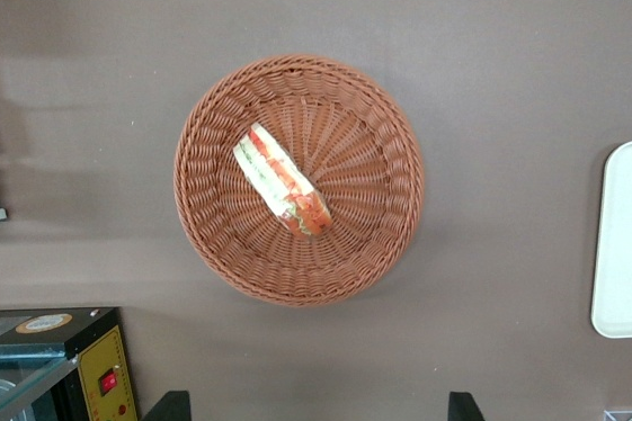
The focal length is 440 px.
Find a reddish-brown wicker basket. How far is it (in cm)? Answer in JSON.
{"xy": [344, 130], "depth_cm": 53.7}
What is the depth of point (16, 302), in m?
0.619
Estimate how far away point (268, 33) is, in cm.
52.1
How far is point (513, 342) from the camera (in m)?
0.617
